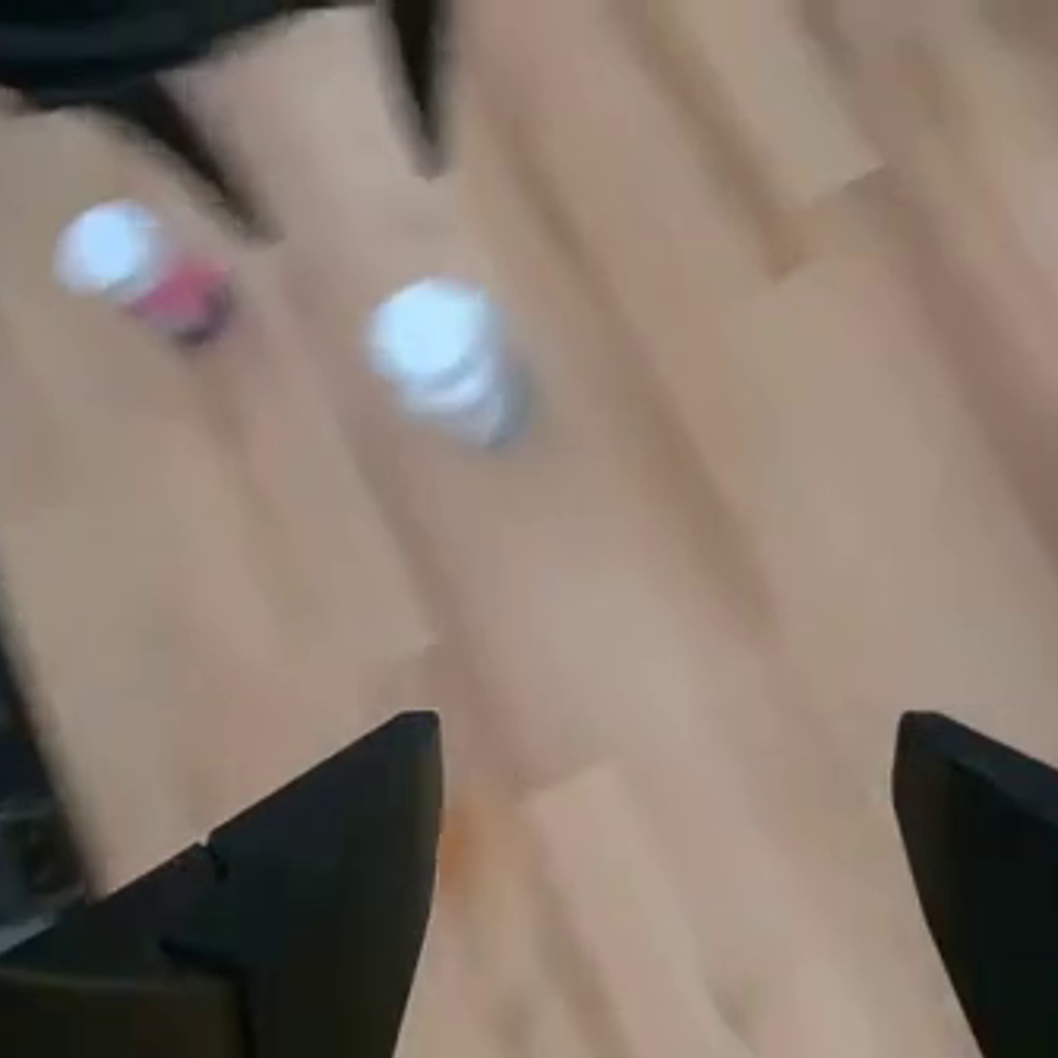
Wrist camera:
The white bottle cap at <108, 247> is roughly 4.5 centimetres across.
Seen from the camera, the white bottle cap at <108, 247> lies at a depth of 43.2 centimetres.
